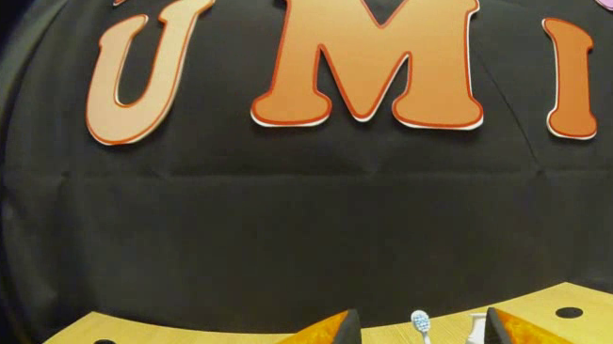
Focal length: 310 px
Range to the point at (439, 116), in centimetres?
44.9 cm.
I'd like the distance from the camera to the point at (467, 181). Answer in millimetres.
447 mm.
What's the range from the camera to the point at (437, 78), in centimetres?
45.2 cm.
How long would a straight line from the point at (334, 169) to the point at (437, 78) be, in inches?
9.7 in.
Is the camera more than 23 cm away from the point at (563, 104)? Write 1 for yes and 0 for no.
1
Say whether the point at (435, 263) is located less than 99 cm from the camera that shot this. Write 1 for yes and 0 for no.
1
